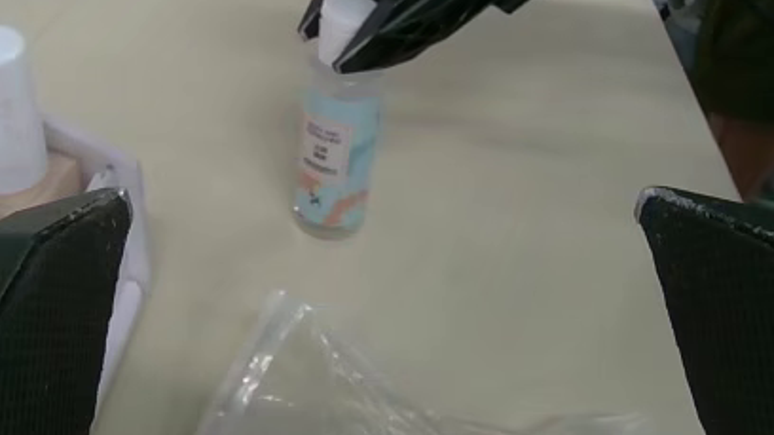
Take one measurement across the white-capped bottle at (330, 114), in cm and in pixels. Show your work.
Real size ≈ 2.9 cm
Edge pixels: (304, 112), (378, 119)
Apparent size = sqrt((378 - 304)^2 + (119 - 112)^2) = 74 px
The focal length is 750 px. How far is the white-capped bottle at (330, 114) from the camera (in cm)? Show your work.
Depth = focal length * real size / apparent size = 750 * 2.9 / 74 = 29.4 cm
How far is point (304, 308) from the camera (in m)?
0.29
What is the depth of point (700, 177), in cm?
37.5
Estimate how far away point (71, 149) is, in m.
0.24
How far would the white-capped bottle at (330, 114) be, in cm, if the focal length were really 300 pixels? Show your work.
Depth = focal length * real size / apparent size = 300 * 2.9 / 74 = 11.8 cm
